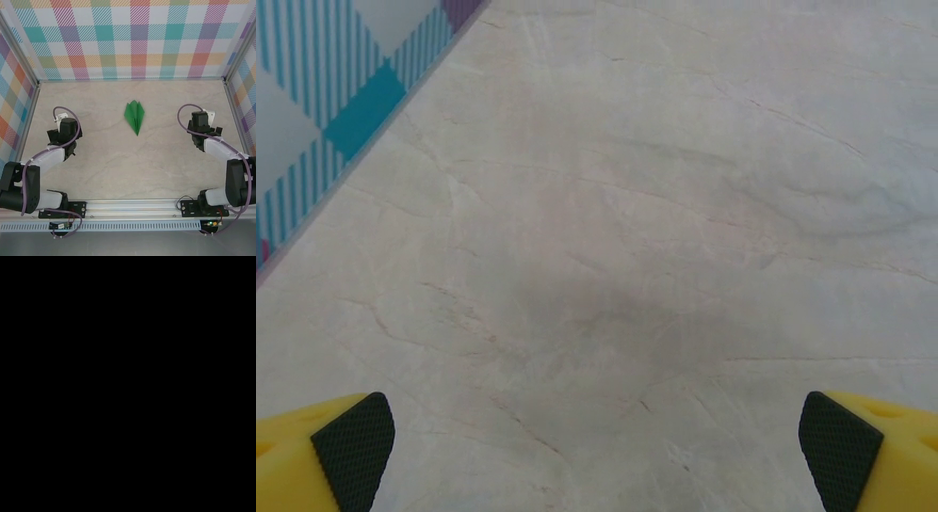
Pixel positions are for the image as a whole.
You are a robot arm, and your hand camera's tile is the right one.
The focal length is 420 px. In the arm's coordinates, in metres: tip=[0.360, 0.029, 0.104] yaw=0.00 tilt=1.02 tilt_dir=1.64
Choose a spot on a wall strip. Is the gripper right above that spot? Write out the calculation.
Wall strip: at (331, 96)
Going straight down, the gripper lands at: (617, 460)
Gap right in the picture ≈ -0.207 m
Gap up in the picture ≈ 0.253 m
Picture right, in the arm's axes = (cos(yaw), sin(yaw)) = (cos(0.00), sin(0.00)) = (1.000, 0.000)
Picture up, in the arm's axes = (-sin(yaw), cos(yaw)) = (0.000, 1.000)
Move = gap right × picture right + gap up × picture up = -0.207 × (1.000, 0.000) + 0.253 × (0.000, 1.000) = (-0.207, 0.253) m
Target = tip + move = (0.360, 0.029) + (-0.207, 0.253) = (0.153, 0.282) m
Length of the move = √((-0.207)² + 0.253²) = 0.327 m
Lined up (within 0.02 m)? 0.327 ≥ 0.02, so no
